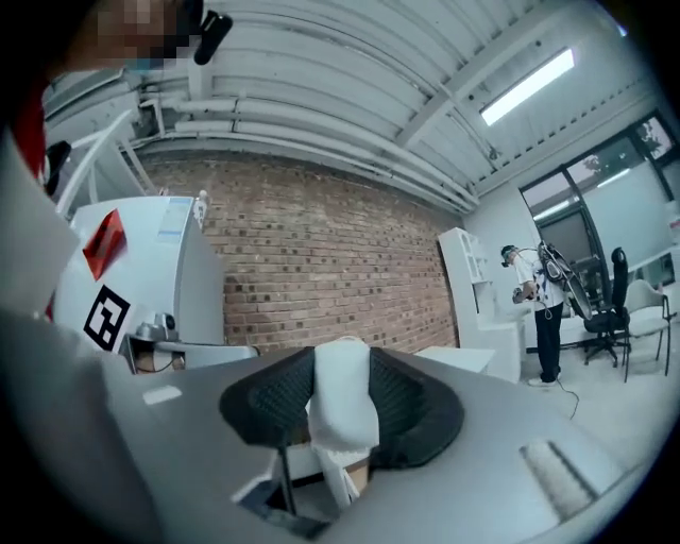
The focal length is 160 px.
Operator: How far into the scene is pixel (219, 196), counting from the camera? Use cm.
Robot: That's 90.0 centimeters.
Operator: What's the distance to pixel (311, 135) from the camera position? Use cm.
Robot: Roughly 103.9 centimeters.
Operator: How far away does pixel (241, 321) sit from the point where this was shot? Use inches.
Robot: Approximately 31.0 inches.
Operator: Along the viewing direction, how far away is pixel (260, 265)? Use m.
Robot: 0.917 meters, roughly.
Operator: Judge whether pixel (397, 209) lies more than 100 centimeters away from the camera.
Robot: yep
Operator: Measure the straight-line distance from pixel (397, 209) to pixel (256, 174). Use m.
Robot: About 1.417 meters apart.
